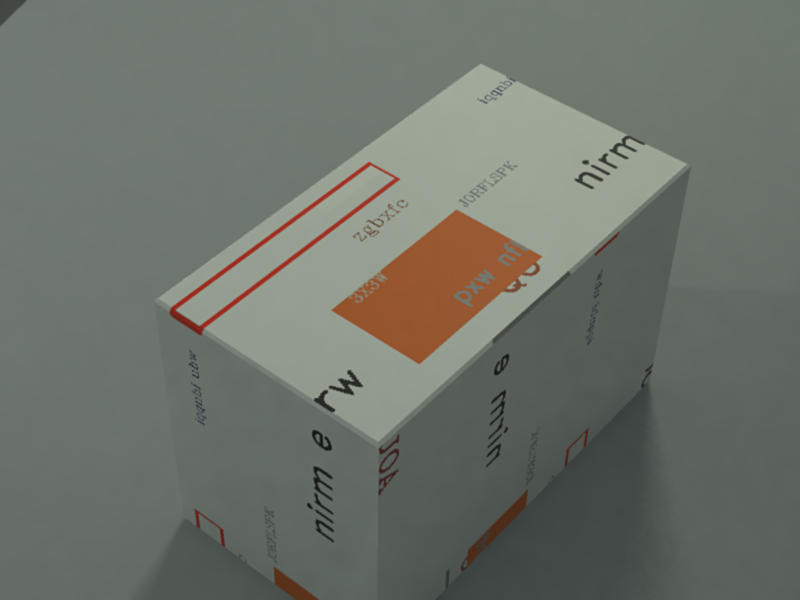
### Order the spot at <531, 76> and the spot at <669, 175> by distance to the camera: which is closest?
Measured from the camera, the closer of the spot at <531, 76> and the spot at <669, 175> is the spot at <669, 175>.

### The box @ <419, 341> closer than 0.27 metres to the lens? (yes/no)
No

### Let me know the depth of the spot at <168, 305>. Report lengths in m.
From where the picture was taken, the spot at <168, 305> is about 0.347 metres away.

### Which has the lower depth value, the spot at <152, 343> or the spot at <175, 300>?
For the spot at <152, 343> versus the spot at <175, 300>, closer to the camera is the spot at <175, 300>.

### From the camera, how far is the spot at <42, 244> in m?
The estimated depth of the spot at <42, 244> from the camera is 0.482 metres.

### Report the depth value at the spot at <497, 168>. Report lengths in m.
In this image, the depth of the spot at <497, 168> is roughly 0.384 metres.

